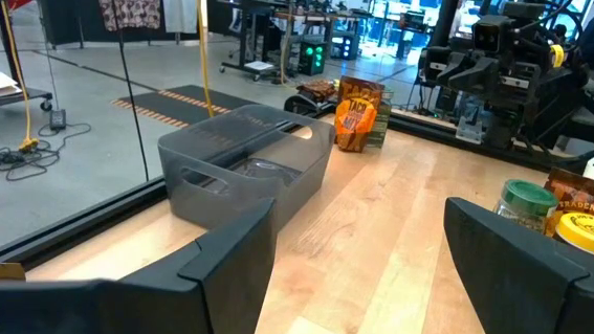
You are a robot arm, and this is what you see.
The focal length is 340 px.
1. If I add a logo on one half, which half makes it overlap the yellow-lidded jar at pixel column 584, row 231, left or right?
right
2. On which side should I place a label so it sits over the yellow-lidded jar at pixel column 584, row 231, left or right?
right
